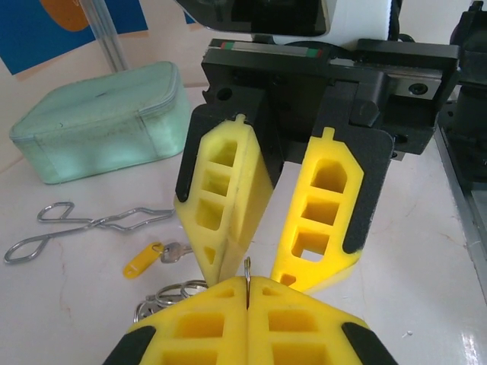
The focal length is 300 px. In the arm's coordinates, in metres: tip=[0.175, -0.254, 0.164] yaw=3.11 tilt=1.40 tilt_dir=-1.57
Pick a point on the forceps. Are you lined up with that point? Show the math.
Forceps: at (87, 225)
Going straight down, the gripper lands: below the picture
Error right in the picture ≈ -0.229 m
Error up in the picture ≈ 0.215 m
Picture right, in the arm's axes = (cos(yaw), sin(yaw)) = (cos(3.11), sin(3.11)) = (-1.000, 0.032)
Picture up, in the arm's axes = (-sin(yaw), cos(yaw)) = (-0.032, -1.000)
Move = error right * picture right + error up * picture up = -0.229 * (-1.000, 0.032) + 0.215 * (-0.032, -1.000) = (0.222, -0.222) m
New position = tip + move = (0.175, -0.254) + (0.222, -0.222) = (0.397, -0.476) m
Distance to move = sqrt(0.222^2 + (-0.222)^2) = 0.314 m
Lined up (within 0.02 m)? 0.314 >= 0.02, so no
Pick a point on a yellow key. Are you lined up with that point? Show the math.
Yellow key: at (142, 260)
Going straight down, the gripper lands: below the picture
Error right in the picture ≈ -0.139 m
Error up in the picture ≈ 0.151 m
Picture right, in the arm's axes = (cos(yaw), sin(yaw)) = (cos(3.11), sin(3.11)) = (-1.000, 0.032)
Picture up, in the arm's axes = (-sin(yaw), cos(yaw)) = (-0.032, -1.000)
Move = error right * picture right + error up * picture up = -0.139 * (-1.000, 0.032) + 0.151 * (-0.032, -1.000) = (0.134, -0.155) m
New position = tip + move = (0.175, -0.254) + (0.134, -0.155) = (0.309, -0.409) m
Distance to move = sqrt(0.134^2 + (-0.155)^2) = 0.205 m
Lined up (within 0.02 m)? 0.205 >= 0.02, so no
